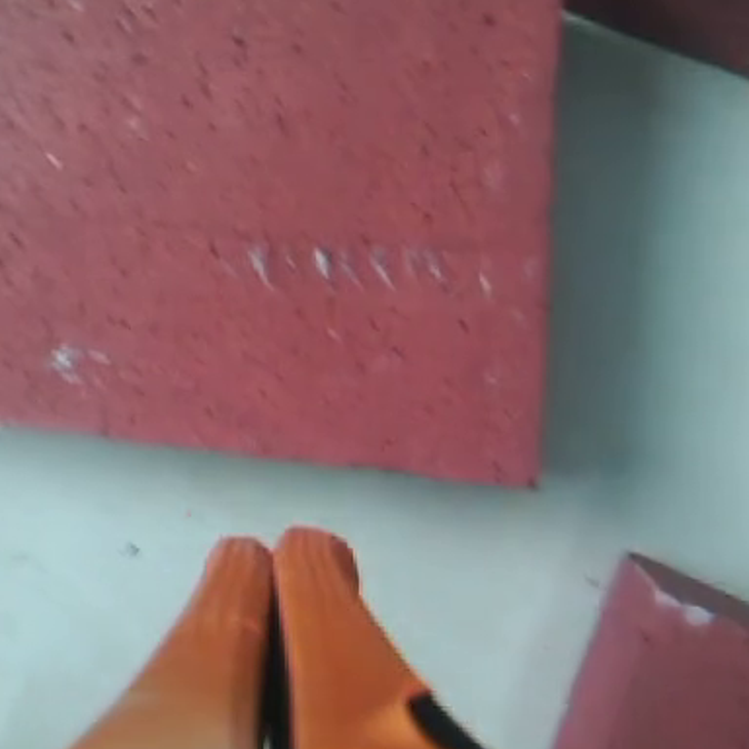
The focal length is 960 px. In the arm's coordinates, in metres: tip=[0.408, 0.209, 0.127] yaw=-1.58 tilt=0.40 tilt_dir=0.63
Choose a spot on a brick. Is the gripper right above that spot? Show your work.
Brick: at (724, 734)
Spot straight below the gripper: (376, 481)
Error right in the picture ~ 0.072 m
Error up in the picture ~ -0.046 m
Picture right, in the arm's axes = (cos(yaw), sin(yaw)) = (cos(-1.58), sin(-1.58)) = (-0.009, -1.000)
Picture up, in the arm's axes = (-sin(yaw), cos(yaw)) = (1.000, -0.009)
Move = error right * picture right + error up * picture up = 0.072 * (-0.009, -1.000) + (-0.046) * (1.000, -0.009) = (-0.047, -0.072) m
Target = tip + move = (0.408, 0.209) + (-0.047, -0.072) = (0.361, 0.137) m
Distance to move = sqrt((-0.047)**2 + (-0.072)**2) = 0.086 m
Lined up (within 0.02 m)? 0.086 >= 0.02, so no
